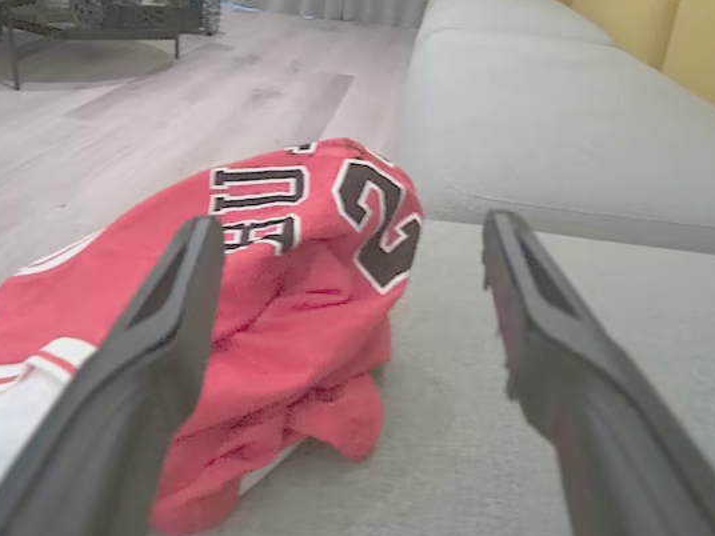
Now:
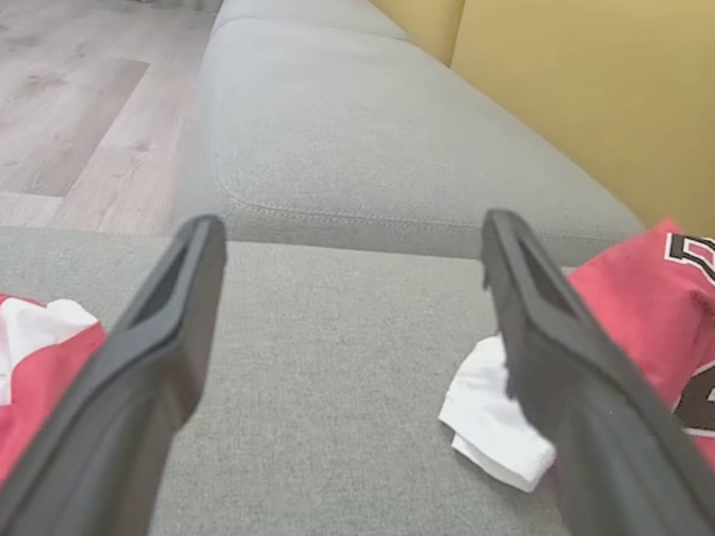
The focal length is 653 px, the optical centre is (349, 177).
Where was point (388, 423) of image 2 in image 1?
hidden
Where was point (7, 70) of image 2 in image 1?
[234, 84]
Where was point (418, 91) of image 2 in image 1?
[629, 94]
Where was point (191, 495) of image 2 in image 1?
[452, 400]
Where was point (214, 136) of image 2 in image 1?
[431, 135]
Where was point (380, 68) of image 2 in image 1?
[589, 73]
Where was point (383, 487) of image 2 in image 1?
hidden
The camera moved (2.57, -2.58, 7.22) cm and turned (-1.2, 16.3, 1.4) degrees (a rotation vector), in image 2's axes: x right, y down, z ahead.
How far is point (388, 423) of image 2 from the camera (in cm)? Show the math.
Same point in image 1: hidden, so can't triangulate
Estimated depth ≈ 33.4 cm
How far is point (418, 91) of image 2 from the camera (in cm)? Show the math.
Same point in image 1: (629, 94)
Lens distortion: small
Without the rotation = (629, 94) rotated by (1.2, -16.3, -1.4) degrees = (427, 82)
Shift in x = 427 - 418 = 9 px, too small to triangulate
Estimated depth ≈ 110.5 cm
